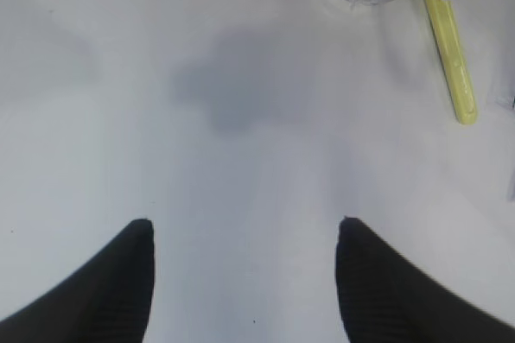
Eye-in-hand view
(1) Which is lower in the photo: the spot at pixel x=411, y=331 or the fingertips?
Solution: the spot at pixel x=411, y=331
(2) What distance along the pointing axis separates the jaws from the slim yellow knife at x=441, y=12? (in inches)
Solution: about 8.0 inches
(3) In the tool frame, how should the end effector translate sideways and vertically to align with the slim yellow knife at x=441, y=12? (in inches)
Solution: 5.3 inches to the right and 1.9 inches up
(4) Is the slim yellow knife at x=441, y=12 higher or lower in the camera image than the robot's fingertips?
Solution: higher
